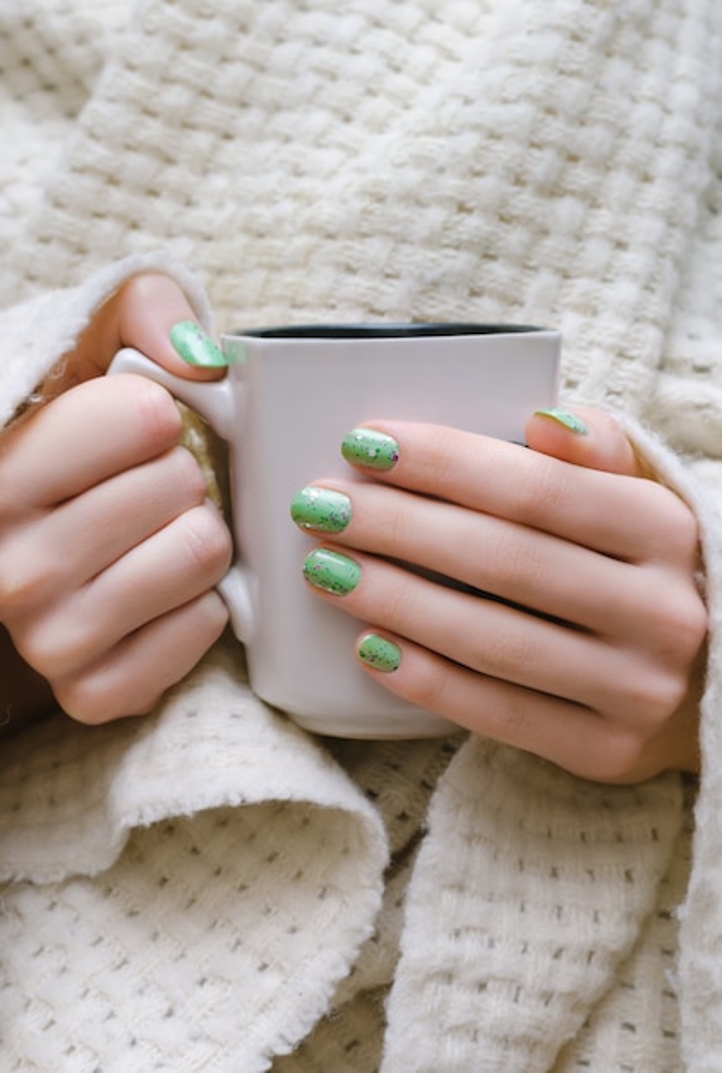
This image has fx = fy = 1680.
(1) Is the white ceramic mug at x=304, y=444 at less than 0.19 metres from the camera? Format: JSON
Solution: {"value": false}
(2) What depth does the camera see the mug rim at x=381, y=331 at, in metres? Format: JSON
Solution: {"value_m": 0.45}
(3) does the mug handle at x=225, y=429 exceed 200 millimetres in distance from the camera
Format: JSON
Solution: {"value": true}
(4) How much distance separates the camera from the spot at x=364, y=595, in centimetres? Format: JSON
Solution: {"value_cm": 43}
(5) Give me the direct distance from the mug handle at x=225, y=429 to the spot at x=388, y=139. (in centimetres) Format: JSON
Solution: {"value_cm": 14}
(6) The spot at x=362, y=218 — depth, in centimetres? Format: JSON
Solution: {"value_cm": 53}
